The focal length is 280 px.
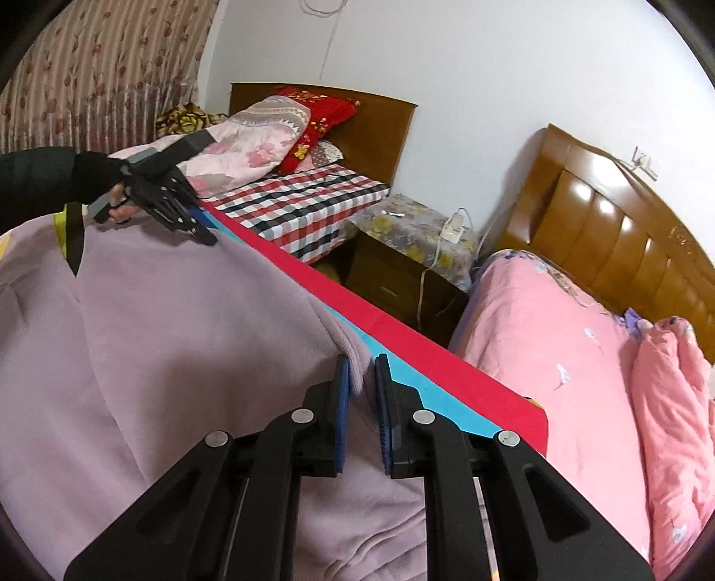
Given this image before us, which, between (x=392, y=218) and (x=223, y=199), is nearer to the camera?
(x=223, y=199)

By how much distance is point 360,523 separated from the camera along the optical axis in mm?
120

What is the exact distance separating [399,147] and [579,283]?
108.6 centimetres

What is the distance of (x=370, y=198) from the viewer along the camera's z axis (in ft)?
4.020

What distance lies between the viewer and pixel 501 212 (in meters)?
1.183

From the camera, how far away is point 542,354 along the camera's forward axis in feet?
1.708

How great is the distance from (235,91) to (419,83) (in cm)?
144.7

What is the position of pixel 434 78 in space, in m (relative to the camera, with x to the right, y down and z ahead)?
(0.368, -1.062, 1.000)

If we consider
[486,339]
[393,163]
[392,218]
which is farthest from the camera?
[393,163]

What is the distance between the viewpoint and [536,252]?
1.004 m

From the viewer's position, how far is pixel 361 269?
4.200 feet

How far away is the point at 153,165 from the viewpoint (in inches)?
9.58

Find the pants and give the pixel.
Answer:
(157,335)

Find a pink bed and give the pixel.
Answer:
[558,358]

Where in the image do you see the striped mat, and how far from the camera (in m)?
(426, 359), 0.314 m

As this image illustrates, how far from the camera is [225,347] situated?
0.196 m

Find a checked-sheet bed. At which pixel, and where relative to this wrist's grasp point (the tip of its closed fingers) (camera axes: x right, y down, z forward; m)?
(304,201), offset (-0.209, -0.400, 0.875)

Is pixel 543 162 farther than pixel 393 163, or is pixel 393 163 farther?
pixel 393 163

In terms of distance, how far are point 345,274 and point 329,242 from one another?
0.908 ft

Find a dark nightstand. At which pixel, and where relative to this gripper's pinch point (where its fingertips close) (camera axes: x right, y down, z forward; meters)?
(402, 277), offset (0.188, -0.118, 1.056)

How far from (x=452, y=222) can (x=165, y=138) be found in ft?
5.153

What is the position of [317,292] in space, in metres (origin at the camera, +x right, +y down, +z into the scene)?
(-0.053, -0.005, 0.355)
